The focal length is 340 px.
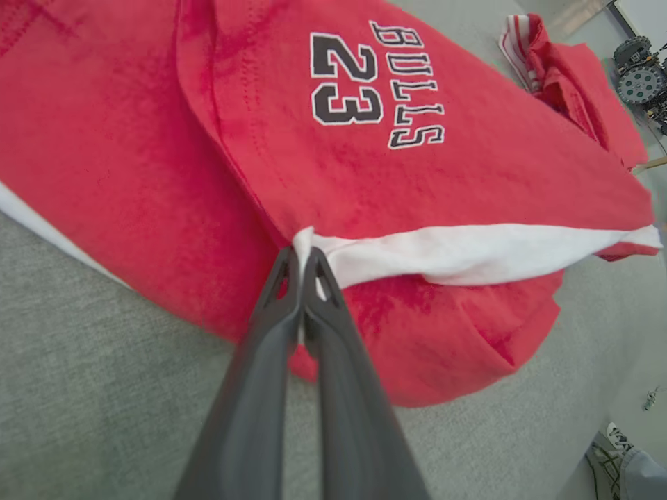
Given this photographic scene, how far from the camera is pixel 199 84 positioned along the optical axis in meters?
0.118

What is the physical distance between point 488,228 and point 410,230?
3.6 cm

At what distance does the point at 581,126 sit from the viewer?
0.952 feet

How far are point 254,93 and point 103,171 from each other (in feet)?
0.204

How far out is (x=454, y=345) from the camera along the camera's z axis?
0.426 feet

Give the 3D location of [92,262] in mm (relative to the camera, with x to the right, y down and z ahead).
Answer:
(-76, 4, 98)

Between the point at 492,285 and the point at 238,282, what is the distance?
0.351ft

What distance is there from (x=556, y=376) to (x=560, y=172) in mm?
138

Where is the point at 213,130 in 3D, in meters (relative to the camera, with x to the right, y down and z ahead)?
(-0.043, -0.043, 0.118)

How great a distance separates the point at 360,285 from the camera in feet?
0.434

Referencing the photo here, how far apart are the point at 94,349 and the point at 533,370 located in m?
0.233

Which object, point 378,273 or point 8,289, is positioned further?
point 378,273

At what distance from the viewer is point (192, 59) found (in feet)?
0.390

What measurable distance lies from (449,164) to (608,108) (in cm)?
29.7

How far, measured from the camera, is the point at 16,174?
0.288 feet

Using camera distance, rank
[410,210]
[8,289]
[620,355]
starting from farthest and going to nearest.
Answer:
[620,355] > [410,210] > [8,289]

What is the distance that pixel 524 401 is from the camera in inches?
8.23

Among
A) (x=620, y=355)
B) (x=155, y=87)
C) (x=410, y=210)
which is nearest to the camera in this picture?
(x=155, y=87)

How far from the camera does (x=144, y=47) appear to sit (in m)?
0.114

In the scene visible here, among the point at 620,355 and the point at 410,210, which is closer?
the point at 410,210

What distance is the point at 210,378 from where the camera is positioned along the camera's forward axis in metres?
0.110

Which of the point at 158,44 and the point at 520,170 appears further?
the point at 520,170

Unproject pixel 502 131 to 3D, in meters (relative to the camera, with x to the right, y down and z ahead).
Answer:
(0.080, -0.057, 0.169)
